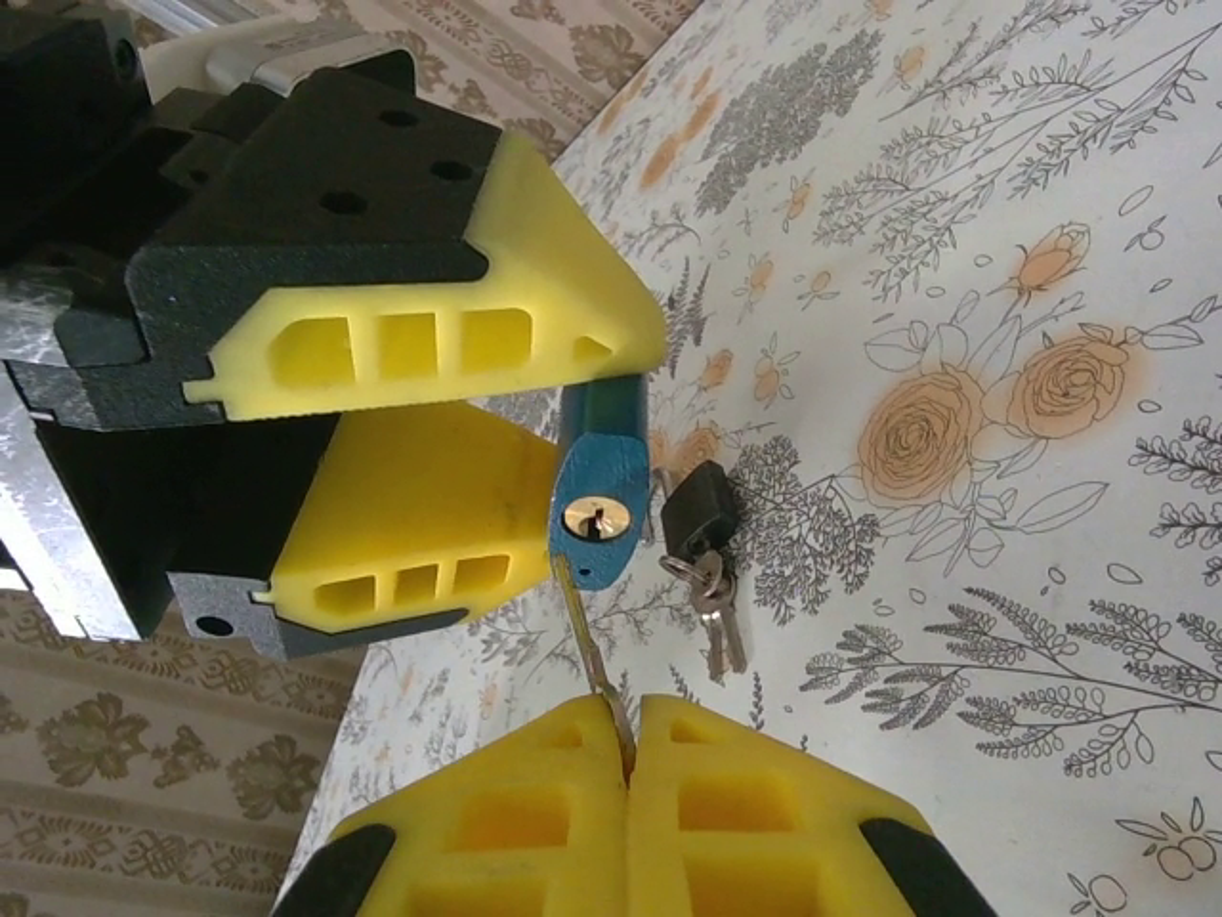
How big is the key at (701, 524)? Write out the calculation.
Physical size ≈ 2.8 cm
Opposite edges: (682, 484), (715, 551)
Apparent size = √((715 − 682)² + (551 − 484)²) = 75 px
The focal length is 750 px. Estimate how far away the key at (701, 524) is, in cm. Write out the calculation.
Depth = focal length × physical size / apparent size = 750 × 2.8 / 75 = 28.0 cm
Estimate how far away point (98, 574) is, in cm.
10.9
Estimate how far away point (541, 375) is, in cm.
10.8
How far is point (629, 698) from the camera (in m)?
0.272
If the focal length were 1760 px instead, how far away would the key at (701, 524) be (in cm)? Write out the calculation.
Depth = focal length × physical size / apparent size = 1760 × 2.8 / 75 = 65.7 cm
